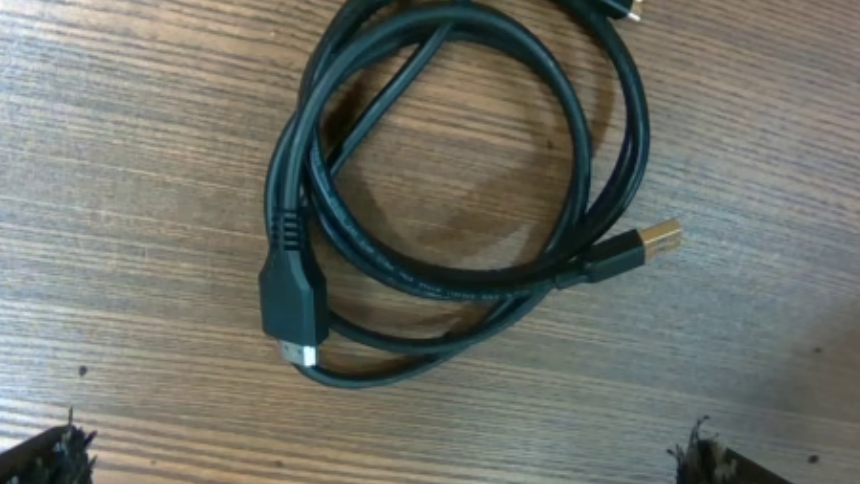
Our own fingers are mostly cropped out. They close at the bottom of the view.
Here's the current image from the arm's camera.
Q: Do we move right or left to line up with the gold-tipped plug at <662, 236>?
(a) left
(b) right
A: (b)
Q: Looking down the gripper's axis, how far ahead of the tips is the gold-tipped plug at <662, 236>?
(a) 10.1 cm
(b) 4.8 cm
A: (a)
